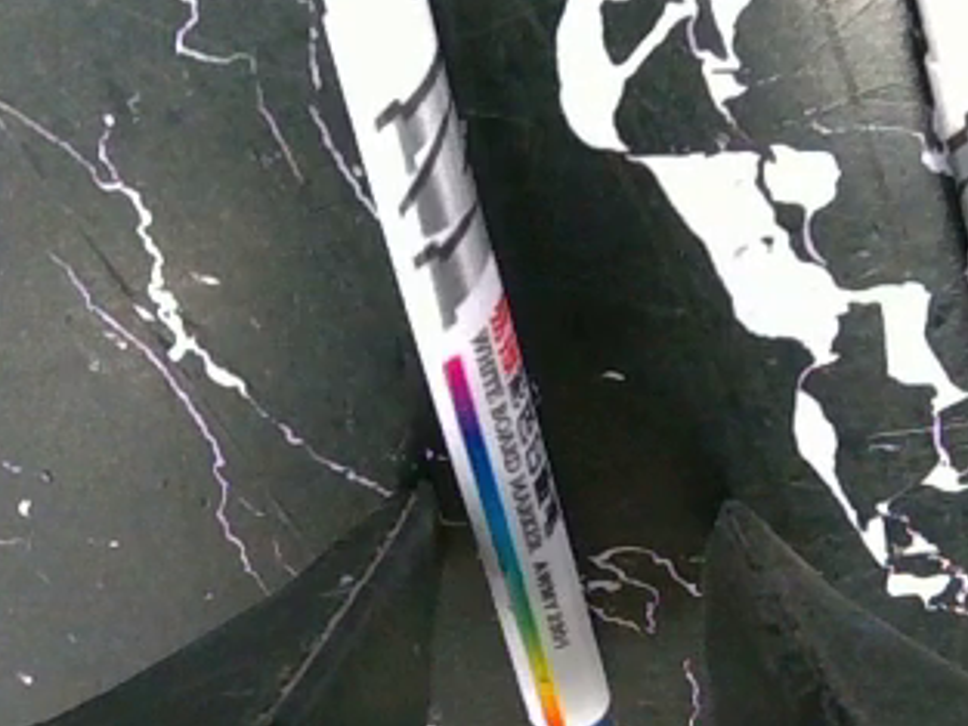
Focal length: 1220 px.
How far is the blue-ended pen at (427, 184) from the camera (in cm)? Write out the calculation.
Physical size ≈ 1.0 cm
Edge pixels: (374, 200), (472, 172)
Size in the image = √((472 - 374)² + (200 - 172)²) = 102 px
Distance from the camera = focal length × physical size / size in the image = 1220 × 1.0 / 102 = 12.0 cm
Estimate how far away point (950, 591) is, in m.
0.16
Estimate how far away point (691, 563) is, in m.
0.15
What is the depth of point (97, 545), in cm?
15.1
